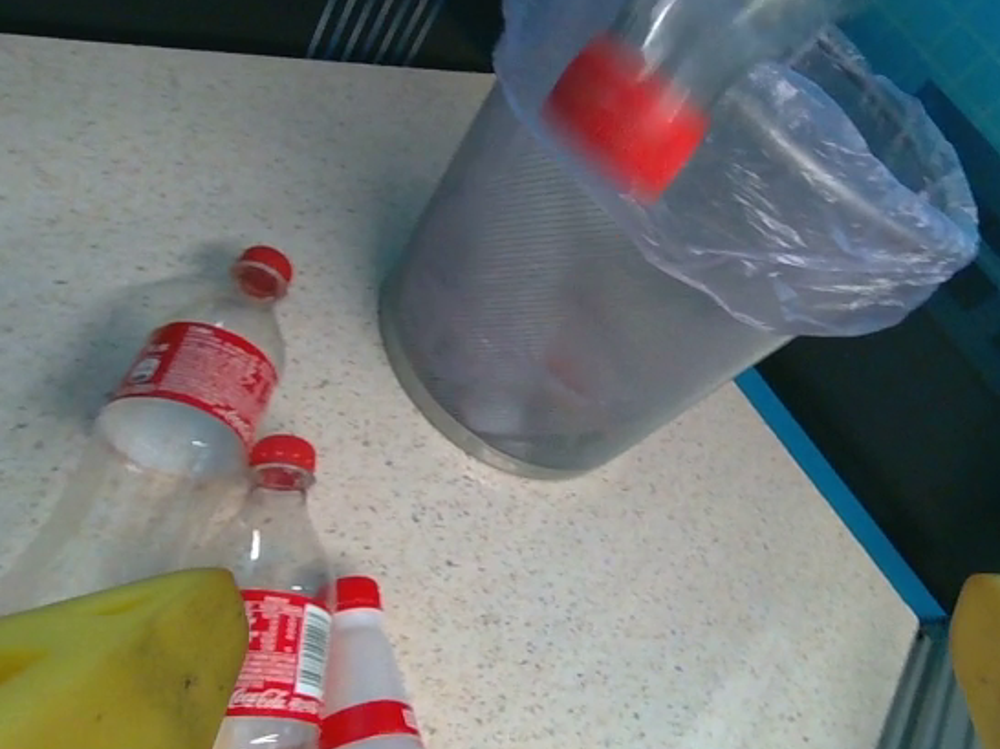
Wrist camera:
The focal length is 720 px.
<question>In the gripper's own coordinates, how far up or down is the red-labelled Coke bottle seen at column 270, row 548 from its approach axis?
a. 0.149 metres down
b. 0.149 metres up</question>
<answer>a</answer>
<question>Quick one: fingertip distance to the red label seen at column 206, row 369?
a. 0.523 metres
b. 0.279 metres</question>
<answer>b</answer>
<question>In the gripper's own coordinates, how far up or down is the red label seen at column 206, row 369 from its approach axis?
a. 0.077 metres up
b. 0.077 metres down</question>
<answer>b</answer>
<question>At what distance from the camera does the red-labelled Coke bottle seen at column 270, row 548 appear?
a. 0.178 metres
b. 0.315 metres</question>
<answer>b</answer>
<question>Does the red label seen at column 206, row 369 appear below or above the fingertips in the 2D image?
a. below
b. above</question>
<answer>b</answer>
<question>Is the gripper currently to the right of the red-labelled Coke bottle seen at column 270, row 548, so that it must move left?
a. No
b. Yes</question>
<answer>b</answer>
